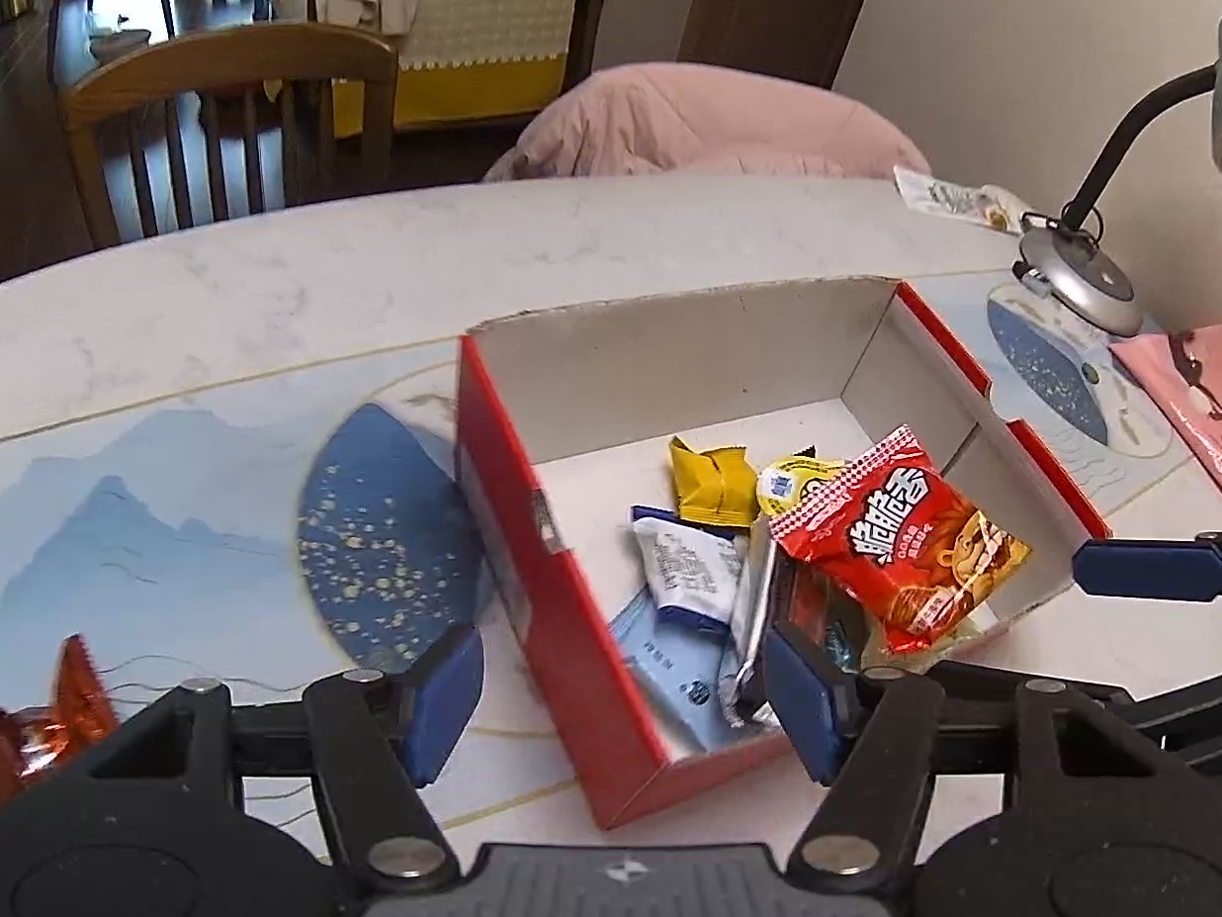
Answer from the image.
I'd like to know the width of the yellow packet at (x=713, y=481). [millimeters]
47 millimeters
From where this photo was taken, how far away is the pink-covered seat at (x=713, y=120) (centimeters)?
79.9 centimeters
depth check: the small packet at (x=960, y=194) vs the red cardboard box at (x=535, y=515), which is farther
the small packet
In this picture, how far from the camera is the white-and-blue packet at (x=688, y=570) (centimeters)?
35.1 centimeters
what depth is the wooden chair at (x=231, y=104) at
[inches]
76.7 inches
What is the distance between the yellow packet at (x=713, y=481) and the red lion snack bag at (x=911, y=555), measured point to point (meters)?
0.115 meters
